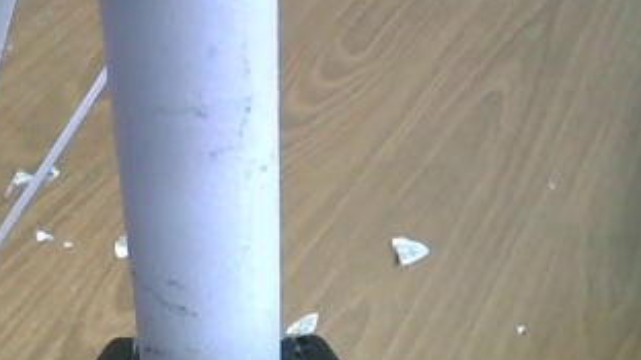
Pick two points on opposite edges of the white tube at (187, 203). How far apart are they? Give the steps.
Real size ≈ 1.2 cm
Edges: (123, 204), (277, 203)
Size in the image = √((277 - 123)² + (204 - 203)²) = 154 px
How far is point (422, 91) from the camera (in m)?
0.400
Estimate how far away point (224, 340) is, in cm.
6.6
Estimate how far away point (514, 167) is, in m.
0.397
